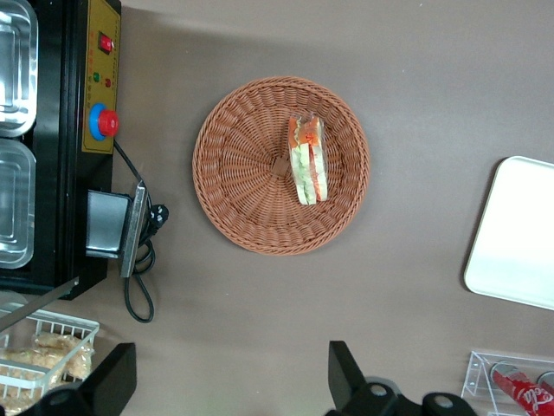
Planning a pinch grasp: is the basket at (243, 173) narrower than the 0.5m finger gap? yes
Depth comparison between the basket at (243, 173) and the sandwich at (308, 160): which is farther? the basket
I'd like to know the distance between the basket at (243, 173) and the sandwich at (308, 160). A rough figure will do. 14cm
